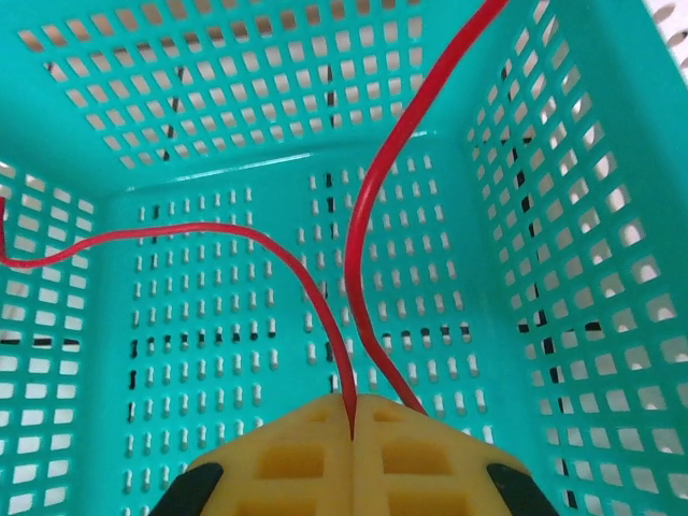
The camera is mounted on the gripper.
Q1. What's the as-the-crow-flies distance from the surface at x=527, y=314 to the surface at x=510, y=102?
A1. 8.5 cm.

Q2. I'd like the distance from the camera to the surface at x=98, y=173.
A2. 22.1 cm.

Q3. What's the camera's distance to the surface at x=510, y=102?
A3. 16.9 cm.

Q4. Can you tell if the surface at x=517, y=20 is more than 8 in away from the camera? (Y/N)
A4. N.

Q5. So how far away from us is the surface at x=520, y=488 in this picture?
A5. 5.7 cm.

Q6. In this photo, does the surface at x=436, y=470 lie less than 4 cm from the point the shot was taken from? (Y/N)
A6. N.

